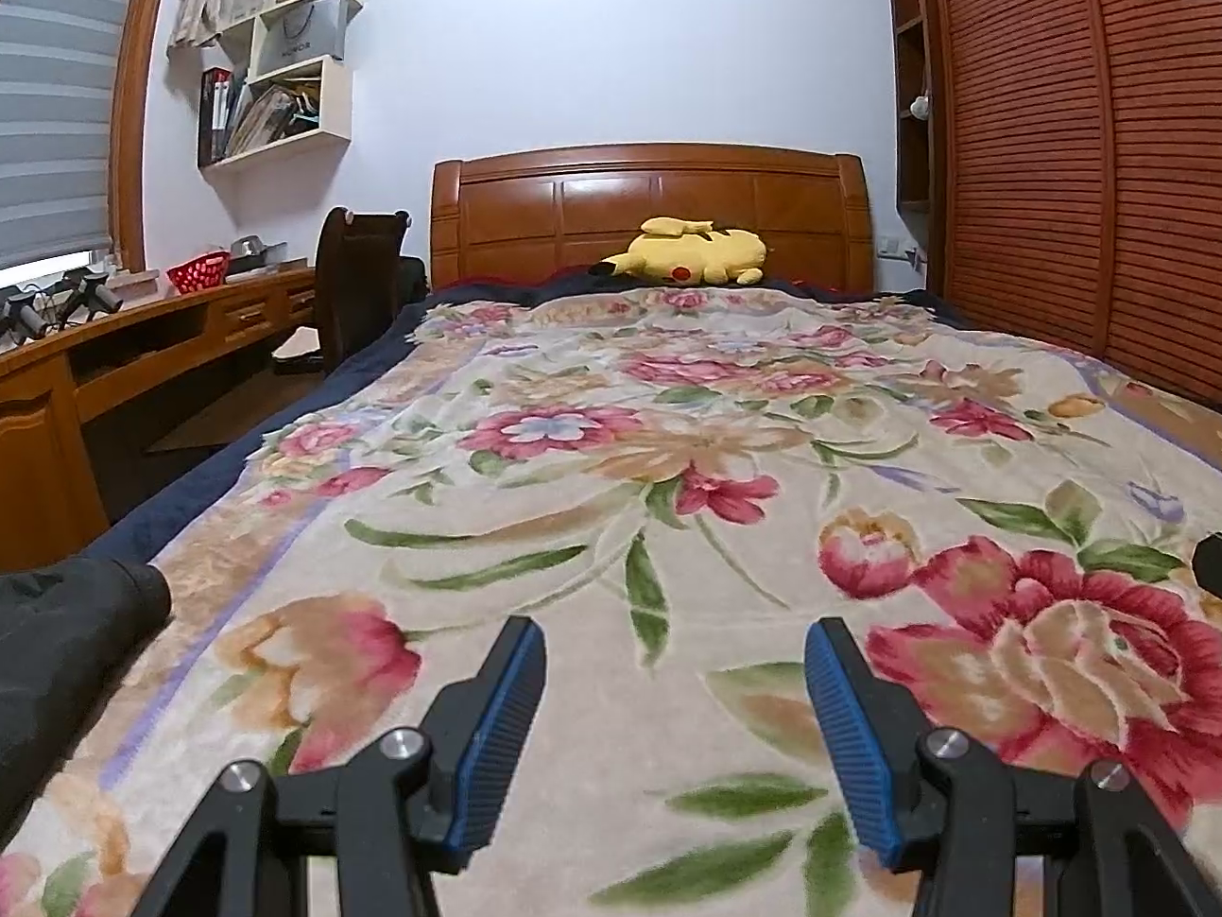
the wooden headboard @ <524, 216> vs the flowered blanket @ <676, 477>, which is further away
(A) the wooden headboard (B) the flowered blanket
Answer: (A) the wooden headboard
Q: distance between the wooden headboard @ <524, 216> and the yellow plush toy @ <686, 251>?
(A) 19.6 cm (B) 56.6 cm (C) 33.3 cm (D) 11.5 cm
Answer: (B) 56.6 cm
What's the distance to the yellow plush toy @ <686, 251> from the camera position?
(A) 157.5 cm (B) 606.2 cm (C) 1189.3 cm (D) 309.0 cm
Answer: (A) 157.5 cm
